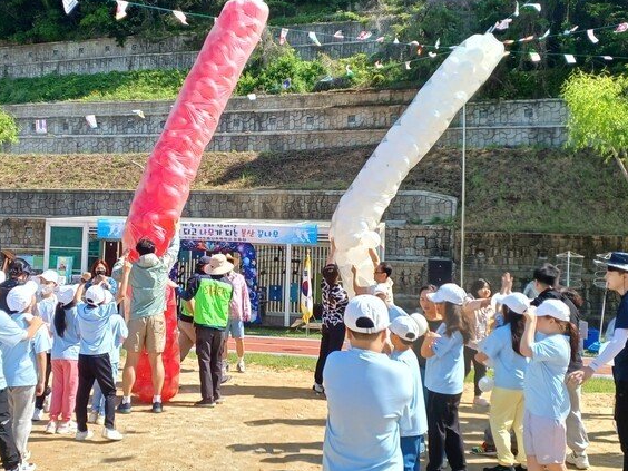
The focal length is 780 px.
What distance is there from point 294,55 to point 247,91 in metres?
3.08

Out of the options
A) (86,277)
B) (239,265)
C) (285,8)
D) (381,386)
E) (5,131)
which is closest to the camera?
(381,386)

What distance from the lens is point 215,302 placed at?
9.66 meters

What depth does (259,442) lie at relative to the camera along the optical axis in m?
7.90

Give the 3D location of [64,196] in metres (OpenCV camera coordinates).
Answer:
(-8.61, -1.34, 26.26)

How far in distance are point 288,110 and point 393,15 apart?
8.20 metres

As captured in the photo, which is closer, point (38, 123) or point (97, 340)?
point (97, 340)

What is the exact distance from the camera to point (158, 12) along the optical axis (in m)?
37.6

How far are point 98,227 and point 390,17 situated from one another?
18.4 meters

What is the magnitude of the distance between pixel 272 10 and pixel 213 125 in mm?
29669

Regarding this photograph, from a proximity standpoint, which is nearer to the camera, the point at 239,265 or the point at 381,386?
the point at 381,386

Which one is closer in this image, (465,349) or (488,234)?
(465,349)

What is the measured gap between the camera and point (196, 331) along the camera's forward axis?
9620 millimetres

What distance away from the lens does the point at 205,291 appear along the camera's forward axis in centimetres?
962

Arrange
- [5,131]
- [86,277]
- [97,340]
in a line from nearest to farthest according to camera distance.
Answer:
[97,340], [86,277], [5,131]

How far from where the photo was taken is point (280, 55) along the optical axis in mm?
32936

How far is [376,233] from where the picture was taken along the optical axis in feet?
34.2

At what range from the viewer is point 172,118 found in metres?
10.0

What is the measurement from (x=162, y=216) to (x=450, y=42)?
786 inches

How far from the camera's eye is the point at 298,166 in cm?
2666

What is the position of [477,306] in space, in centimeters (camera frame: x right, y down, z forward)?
(158, 69, 767)

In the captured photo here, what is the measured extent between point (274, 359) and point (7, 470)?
8.03 m

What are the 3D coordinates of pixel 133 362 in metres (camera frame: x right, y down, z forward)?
(-2.13, 1.50, 9.07)
